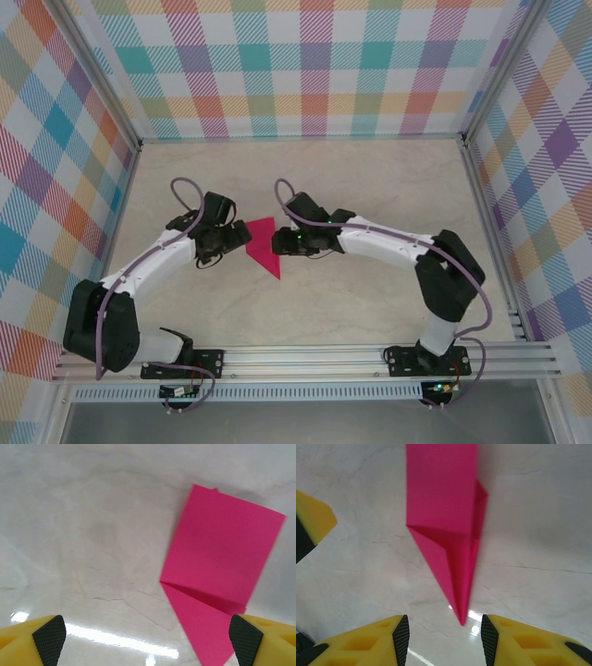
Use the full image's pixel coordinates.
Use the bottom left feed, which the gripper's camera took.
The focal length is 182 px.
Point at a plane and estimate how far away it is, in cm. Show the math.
Position in the image: (222, 550)
Edge pixels: (187, 635), (239, 499)
Size in pixels = √((239 − 187)² + (635 − 499)²) = 146 px
Actual size ≈ 14.7 cm
Distance = focal length × actual size / size in pixels = 182 × 14.7 / 146 = 18.3 cm
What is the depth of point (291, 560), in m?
0.218
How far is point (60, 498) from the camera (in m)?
0.150
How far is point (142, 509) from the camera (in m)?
0.168
